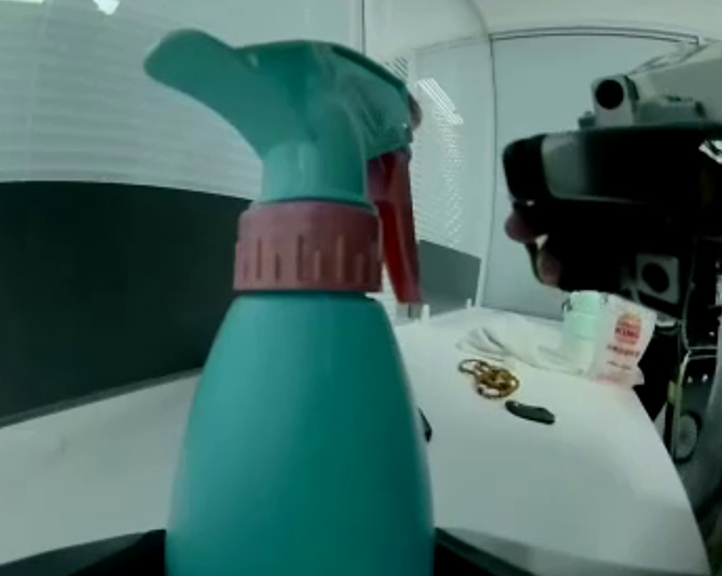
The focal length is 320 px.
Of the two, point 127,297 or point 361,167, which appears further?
point 127,297

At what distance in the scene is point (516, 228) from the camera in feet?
0.603

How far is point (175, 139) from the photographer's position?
1.288ft

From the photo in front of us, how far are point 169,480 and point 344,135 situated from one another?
0.811 feet

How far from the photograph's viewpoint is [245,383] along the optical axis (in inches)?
2.43

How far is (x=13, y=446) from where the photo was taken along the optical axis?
159 millimetres

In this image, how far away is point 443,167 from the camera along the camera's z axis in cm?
110.9

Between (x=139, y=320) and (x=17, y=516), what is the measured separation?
0.253m

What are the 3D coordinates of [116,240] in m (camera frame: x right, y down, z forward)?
(-0.262, -0.068, 0.295)

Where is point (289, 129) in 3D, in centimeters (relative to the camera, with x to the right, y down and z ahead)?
(-1.6, -3.8, 7.5)

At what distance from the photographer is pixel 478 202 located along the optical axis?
147.6cm

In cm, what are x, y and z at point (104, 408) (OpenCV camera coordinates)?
(-28.6, 12.2, 26.4)

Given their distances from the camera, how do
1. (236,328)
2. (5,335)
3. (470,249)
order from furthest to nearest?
(470,249), (5,335), (236,328)

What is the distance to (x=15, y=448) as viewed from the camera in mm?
159

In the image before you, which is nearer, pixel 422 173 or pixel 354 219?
pixel 354 219

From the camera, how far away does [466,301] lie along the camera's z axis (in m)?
1.398

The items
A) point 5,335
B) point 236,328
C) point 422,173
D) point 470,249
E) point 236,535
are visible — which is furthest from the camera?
point 470,249

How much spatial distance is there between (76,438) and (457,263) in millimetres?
1245

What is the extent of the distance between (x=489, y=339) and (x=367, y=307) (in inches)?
27.13

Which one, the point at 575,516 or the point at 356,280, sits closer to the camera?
the point at 356,280

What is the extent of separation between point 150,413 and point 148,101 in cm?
40.0

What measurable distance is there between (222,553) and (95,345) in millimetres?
349

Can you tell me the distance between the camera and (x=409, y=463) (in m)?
0.068
